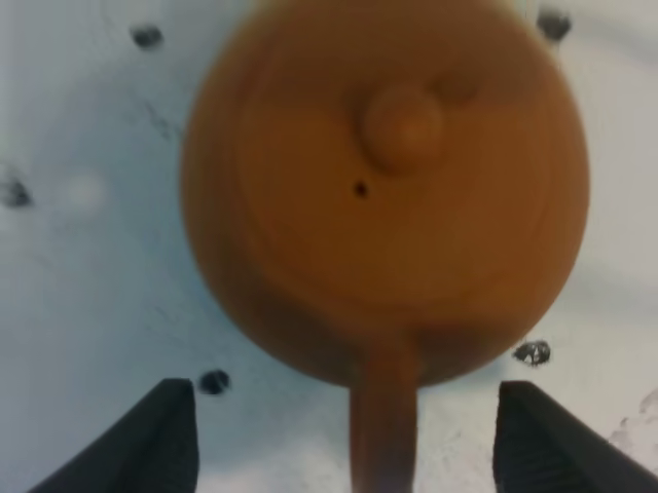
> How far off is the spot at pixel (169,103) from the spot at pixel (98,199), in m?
Somewhere around 0.034 m.
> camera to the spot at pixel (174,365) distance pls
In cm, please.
I'd estimate 18.1 cm.
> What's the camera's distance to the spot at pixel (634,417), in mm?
Around 176 mm.
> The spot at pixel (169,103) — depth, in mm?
It's roughly 179 mm from the lens.
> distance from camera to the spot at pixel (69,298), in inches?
Estimated at 7.1 in.
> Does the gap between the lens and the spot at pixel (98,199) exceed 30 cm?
no
